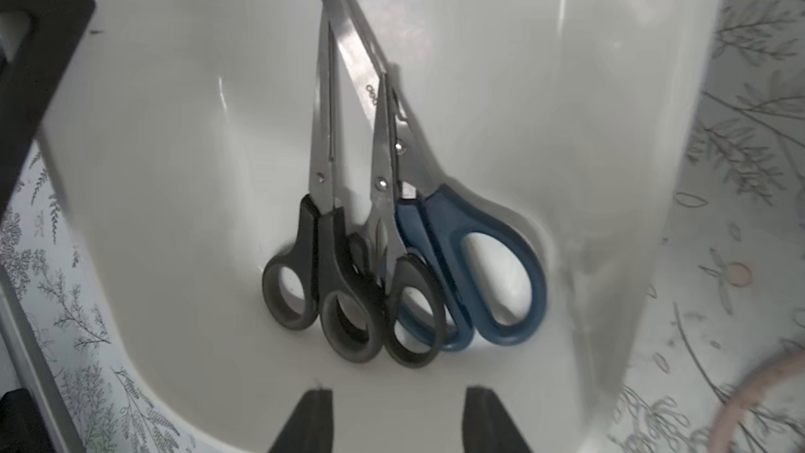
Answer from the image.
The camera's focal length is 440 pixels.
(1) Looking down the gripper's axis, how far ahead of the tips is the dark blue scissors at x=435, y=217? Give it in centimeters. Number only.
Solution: 8.2
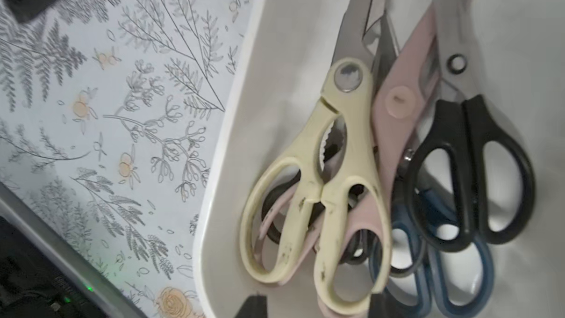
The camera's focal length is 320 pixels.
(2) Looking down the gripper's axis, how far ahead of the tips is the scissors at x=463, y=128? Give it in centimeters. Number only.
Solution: 8.2
